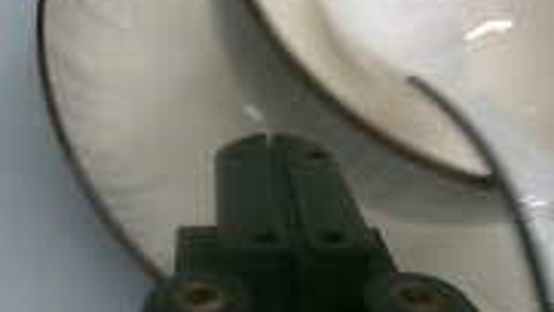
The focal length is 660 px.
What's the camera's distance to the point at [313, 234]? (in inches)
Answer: 3.3 in
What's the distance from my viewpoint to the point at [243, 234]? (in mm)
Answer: 84 mm
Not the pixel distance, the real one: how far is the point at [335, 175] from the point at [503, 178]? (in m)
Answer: 0.033 m
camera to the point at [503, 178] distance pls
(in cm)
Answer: 11.8 cm
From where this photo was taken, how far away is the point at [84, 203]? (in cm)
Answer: 17.4 cm
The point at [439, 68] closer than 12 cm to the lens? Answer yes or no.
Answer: no
